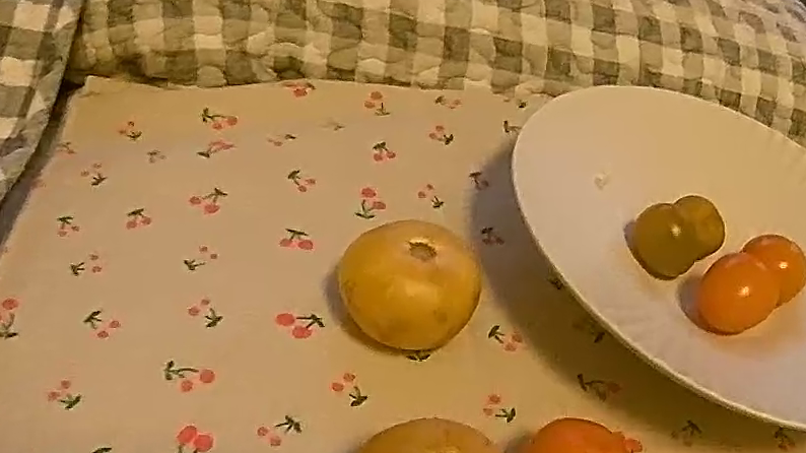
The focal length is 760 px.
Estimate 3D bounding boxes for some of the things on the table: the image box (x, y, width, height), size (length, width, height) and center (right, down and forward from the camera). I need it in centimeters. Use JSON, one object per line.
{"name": "yellow round fruit", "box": [337, 220, 144, 131], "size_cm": [4.7, 3.9, 3.4], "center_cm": [0.1, 2.7, 27.4]}

